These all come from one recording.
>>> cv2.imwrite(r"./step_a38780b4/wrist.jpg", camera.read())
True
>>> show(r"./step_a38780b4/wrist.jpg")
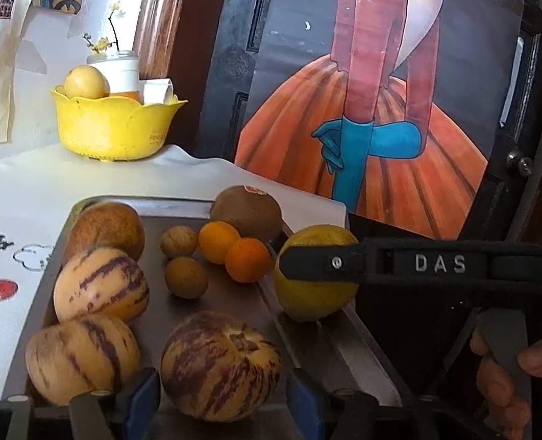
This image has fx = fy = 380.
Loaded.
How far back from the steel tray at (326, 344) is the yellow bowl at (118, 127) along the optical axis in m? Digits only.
0.241

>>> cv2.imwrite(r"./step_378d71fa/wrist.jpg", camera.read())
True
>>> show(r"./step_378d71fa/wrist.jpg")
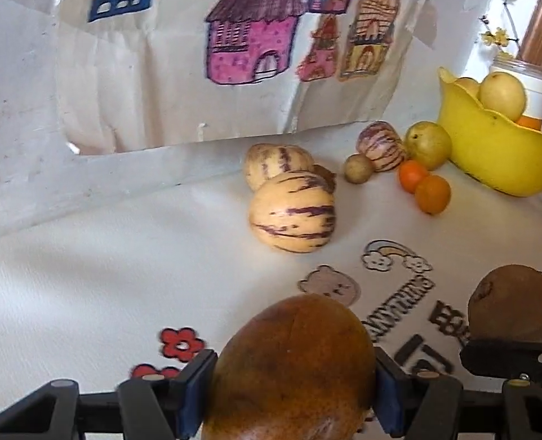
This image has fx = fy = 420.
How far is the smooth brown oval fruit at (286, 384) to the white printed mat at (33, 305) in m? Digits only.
0.138

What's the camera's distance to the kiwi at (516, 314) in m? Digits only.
0.165

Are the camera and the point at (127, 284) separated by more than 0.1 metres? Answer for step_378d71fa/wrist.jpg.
Yes.

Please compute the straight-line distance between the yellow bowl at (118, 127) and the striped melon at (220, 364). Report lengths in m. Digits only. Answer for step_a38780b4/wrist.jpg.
0.434

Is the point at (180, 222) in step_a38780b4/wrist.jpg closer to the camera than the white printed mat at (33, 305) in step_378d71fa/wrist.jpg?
No.

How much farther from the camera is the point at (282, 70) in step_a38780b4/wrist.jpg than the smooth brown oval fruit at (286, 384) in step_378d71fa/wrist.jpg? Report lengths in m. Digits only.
0.703

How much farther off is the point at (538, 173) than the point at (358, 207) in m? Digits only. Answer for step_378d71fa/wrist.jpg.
0.077

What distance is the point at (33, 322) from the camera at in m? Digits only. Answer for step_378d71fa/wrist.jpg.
0.168

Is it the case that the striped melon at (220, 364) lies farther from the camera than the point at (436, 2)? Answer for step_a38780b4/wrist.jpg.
No.

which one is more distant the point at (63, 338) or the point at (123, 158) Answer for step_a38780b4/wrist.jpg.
point at (123, 158)

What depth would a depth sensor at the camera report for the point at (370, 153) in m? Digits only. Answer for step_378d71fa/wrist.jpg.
0.392

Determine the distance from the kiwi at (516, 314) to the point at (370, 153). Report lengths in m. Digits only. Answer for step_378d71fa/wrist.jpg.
0.252

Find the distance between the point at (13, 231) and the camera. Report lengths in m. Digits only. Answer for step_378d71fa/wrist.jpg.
0.209

